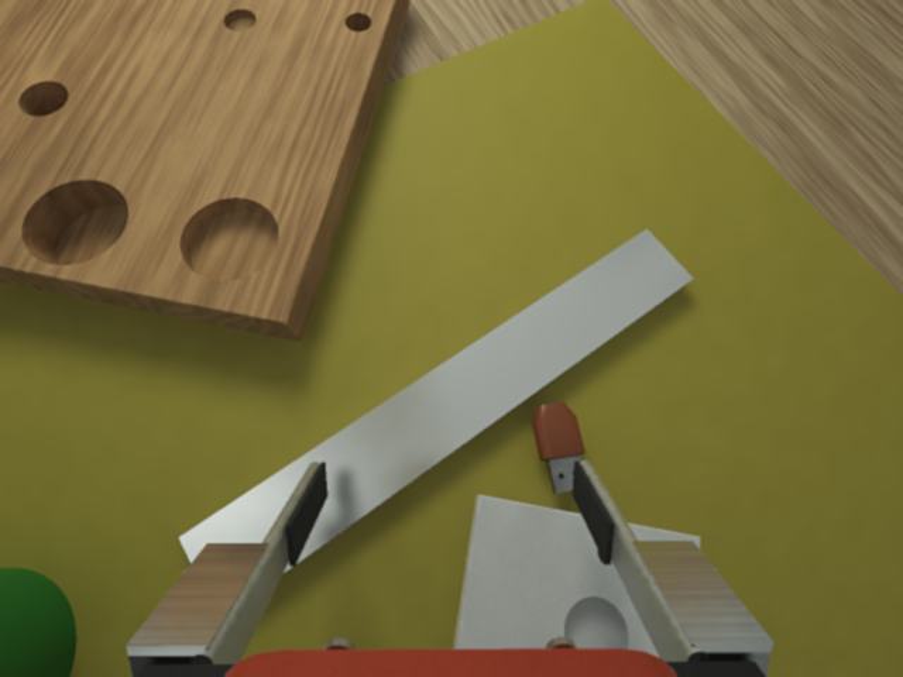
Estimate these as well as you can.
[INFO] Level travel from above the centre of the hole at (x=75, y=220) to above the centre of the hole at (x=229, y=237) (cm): 6.0 cm
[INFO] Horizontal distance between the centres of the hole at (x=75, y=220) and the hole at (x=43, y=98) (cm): 6.7 cm
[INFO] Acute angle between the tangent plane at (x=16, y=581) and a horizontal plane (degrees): 86°
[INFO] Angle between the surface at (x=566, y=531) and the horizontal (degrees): 0°
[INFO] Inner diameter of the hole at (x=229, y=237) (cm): 3.7 cm
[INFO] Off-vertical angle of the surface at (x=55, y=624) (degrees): 4°
